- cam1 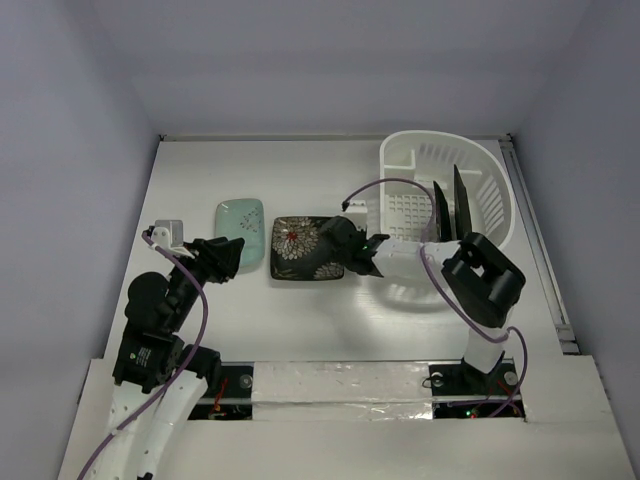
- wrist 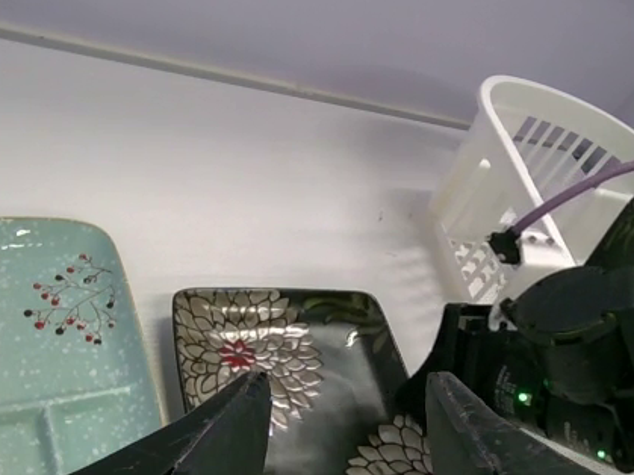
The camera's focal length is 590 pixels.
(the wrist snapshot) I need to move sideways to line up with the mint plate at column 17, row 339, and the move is 228 mm to the left.
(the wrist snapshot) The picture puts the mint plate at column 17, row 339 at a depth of 392 mm.
